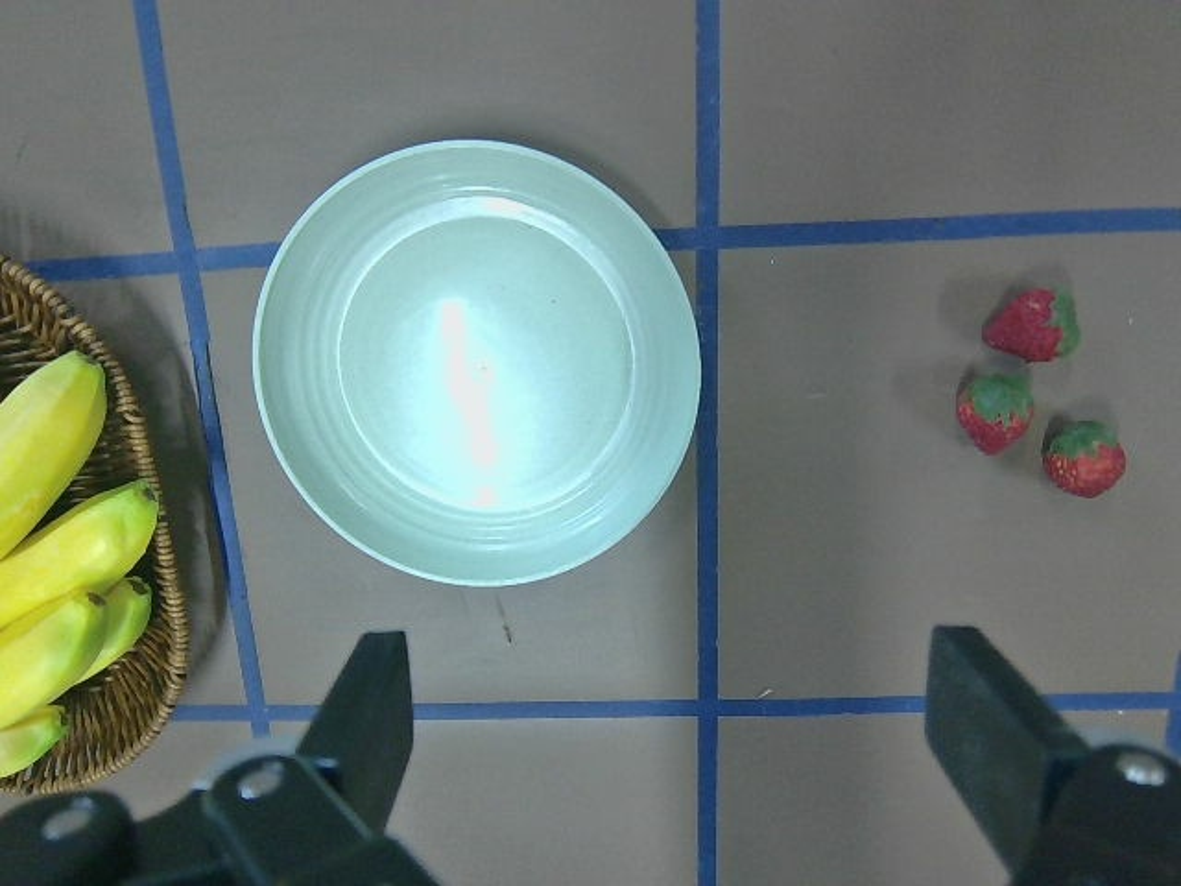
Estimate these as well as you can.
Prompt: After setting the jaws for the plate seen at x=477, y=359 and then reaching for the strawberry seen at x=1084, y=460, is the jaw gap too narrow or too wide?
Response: Too wide

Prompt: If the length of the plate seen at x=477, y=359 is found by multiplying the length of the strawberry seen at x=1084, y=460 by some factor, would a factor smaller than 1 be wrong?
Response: Yes

